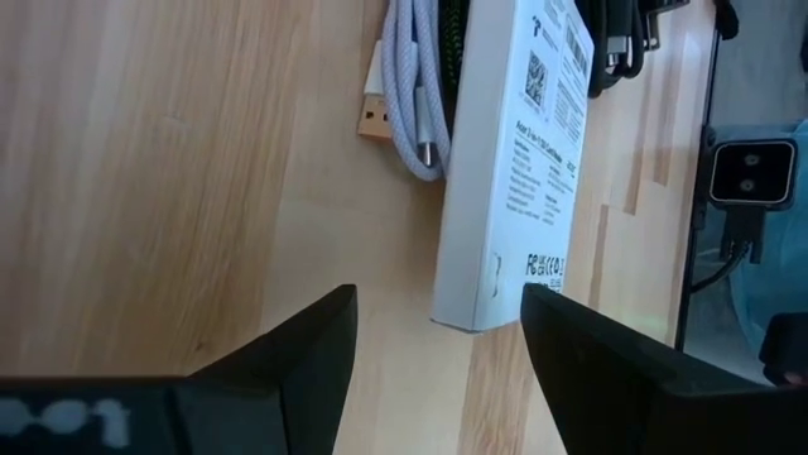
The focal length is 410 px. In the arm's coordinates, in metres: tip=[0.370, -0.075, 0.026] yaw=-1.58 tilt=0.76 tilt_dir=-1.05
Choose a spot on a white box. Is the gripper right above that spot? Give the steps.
White box: pixel (513, 164)
Spot straight below the gripper: (444, 303)
Gap right in the picture: about 0.020 m
Gap up in the picture: about 0.038 m
Picture right, in the arm's axes = (cos(yaw), sin(yaw)) = (cos(-1.58), sin(-1.58)) = (-0.009, -1.000)
Picture up, in the arm's axes = (-sin(yaw), cos(yaw)) = (1.000, -0.009)
Move = gap right * picture right + gap up * picture up = 0.020 * (-0.009, -1.000) + 0.038 * (1.000, -0.009) = (0.038, -0.020) m
New position = tip + move = (0.370, -0.075) + (0.038, -0.020) = (0.408, -0.095) m
Length of the move = sqrt(0.038^2 + (-0.020)^2) = 0.043 m
Lined up (within 0.02 m)? 0.043 >= 0.02, so no
